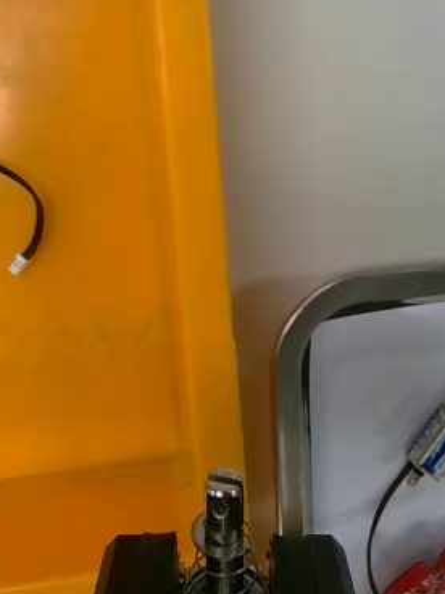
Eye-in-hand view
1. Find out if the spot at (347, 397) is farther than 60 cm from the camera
no
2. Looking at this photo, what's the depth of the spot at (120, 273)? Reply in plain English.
The camera is separated from the spot at (120, 273) by 26.5 cm.
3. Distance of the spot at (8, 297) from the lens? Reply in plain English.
Measured from the camera, the spot at (8, 297) is 26.1 cm away.
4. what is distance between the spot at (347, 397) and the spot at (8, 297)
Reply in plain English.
The straight-line distance between the spot at (347, 397) and the spot at (8, 297) is 15.4 cm.
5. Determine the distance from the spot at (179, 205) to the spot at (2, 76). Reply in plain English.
The spot at (179, 205) and the spot at (2, 76) sit about 10.1 cm from each other.
